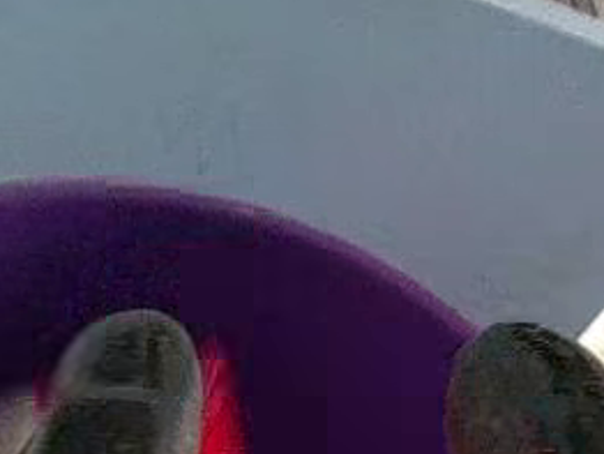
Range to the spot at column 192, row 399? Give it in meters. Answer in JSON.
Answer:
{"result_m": 0.085}
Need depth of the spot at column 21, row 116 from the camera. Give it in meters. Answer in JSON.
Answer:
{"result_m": 0.402}
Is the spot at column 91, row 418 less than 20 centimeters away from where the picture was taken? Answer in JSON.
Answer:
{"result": true}
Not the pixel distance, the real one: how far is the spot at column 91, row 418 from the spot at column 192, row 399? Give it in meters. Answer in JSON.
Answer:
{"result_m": 0.015}
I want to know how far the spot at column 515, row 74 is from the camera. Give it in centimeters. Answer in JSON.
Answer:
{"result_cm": 37.9}
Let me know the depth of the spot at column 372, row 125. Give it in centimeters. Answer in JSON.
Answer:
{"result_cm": 39.4}
